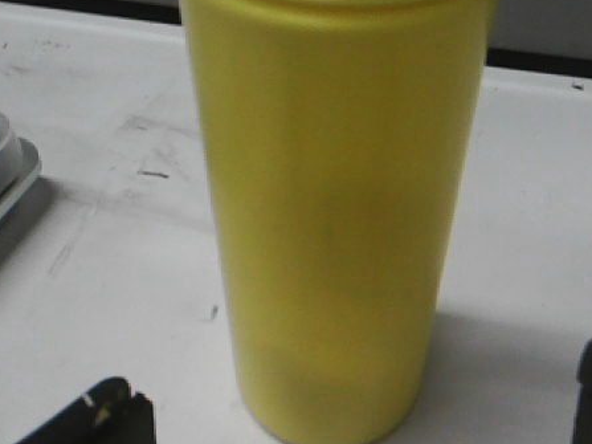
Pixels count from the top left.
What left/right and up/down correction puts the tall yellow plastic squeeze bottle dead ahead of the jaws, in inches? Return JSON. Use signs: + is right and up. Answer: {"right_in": -0.2, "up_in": 2.4}
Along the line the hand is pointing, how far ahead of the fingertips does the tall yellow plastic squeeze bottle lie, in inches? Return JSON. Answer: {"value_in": 0.7}
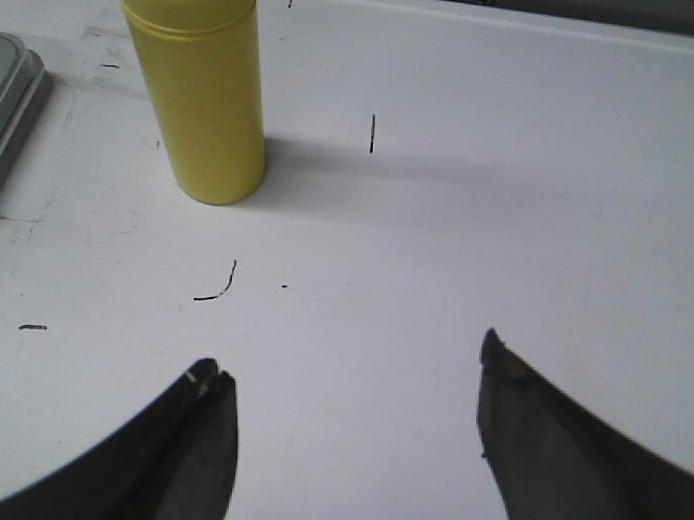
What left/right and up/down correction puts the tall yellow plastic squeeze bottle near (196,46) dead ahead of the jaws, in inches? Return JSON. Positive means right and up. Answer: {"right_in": -2.9, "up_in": 2.8}
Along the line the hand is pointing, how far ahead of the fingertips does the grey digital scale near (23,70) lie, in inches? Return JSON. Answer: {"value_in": 11.1}
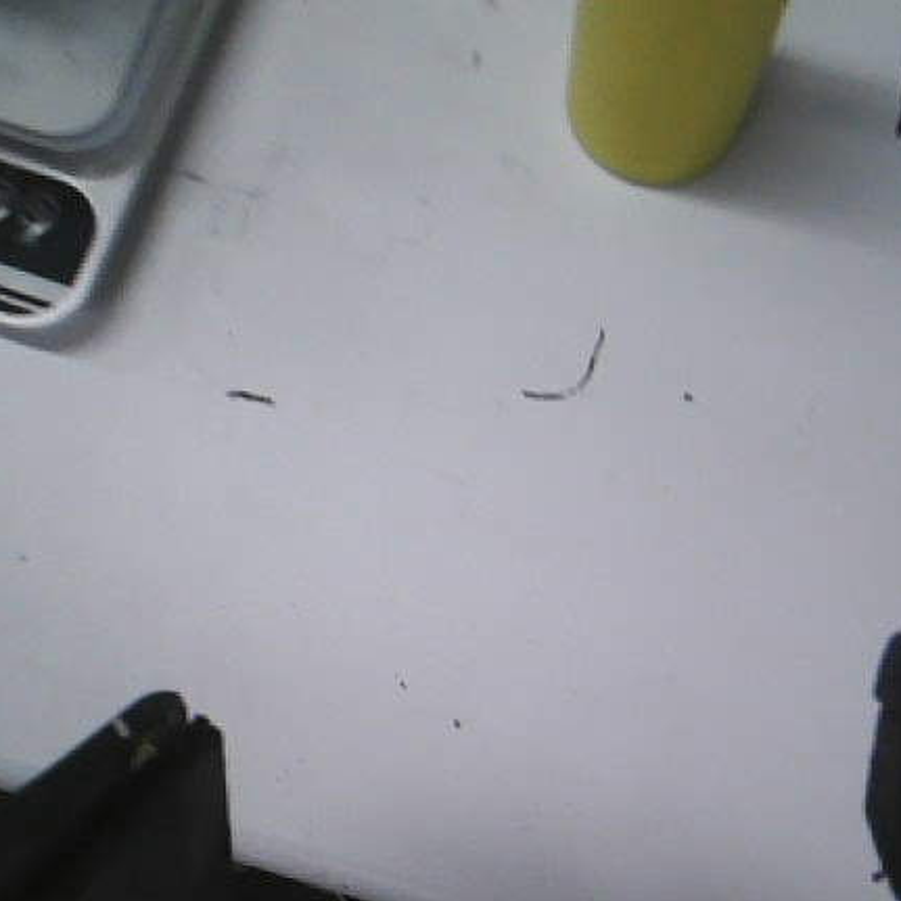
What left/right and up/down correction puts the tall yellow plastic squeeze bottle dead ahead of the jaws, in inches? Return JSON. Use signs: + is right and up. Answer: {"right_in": 1.5, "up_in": 3.0}
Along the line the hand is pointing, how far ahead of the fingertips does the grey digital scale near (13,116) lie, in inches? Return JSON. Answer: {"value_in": 9.7}
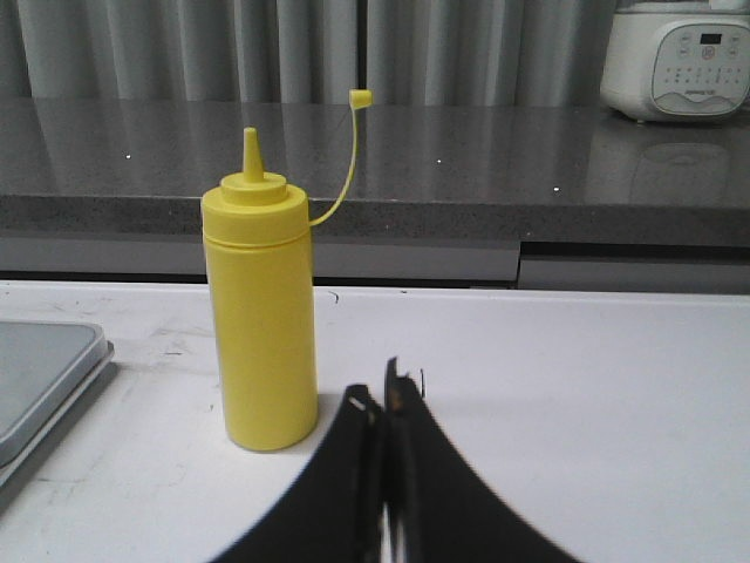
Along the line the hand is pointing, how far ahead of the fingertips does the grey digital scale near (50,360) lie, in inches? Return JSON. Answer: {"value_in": 10.2}
